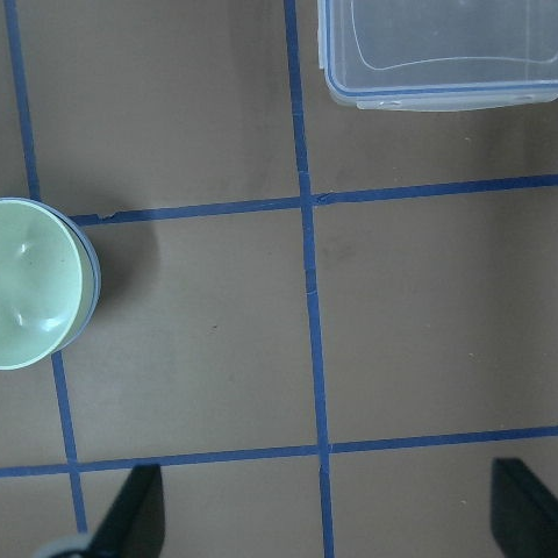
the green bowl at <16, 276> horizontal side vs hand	left
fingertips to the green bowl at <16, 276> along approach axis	32.9 cm
